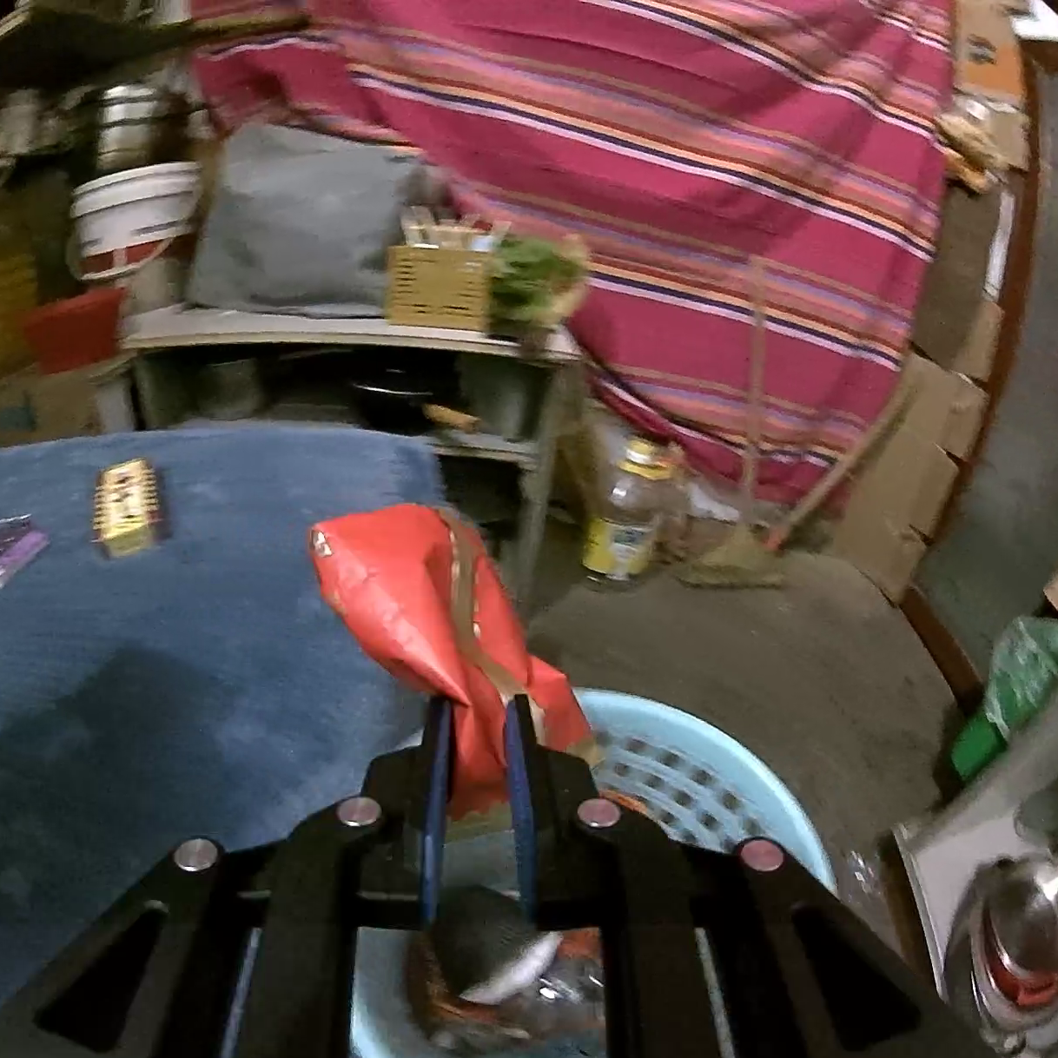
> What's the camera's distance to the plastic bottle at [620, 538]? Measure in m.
1.094
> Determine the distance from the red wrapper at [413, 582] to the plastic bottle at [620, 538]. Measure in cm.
102.0
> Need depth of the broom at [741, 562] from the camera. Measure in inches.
48.8
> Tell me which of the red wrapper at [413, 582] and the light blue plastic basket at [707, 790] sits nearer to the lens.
red wrapper
